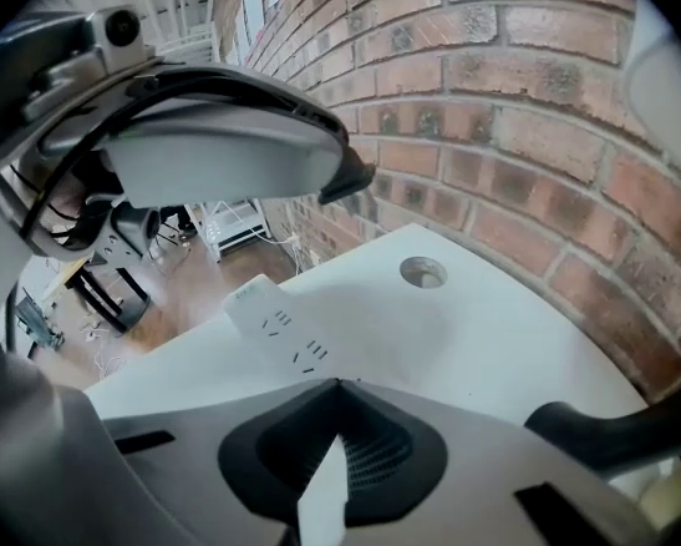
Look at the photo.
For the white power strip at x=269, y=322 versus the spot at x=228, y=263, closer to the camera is the white power strip at x=269, y=322.
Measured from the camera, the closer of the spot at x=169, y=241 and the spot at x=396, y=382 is the spot at x=396, y=382.
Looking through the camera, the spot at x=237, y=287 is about 132cm away.
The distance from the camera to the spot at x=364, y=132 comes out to 31cm.
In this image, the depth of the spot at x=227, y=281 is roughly 138cm.
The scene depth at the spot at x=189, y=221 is 221cm.
